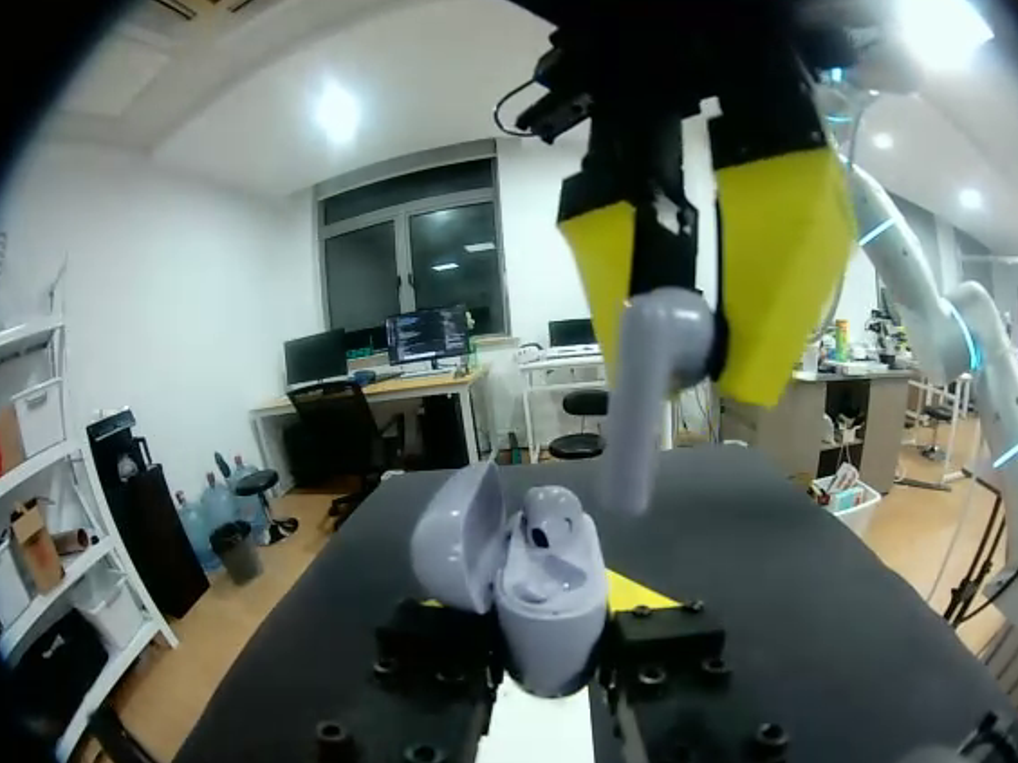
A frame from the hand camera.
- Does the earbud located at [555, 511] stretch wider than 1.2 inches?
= no
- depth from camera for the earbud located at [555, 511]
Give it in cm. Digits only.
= 9.2
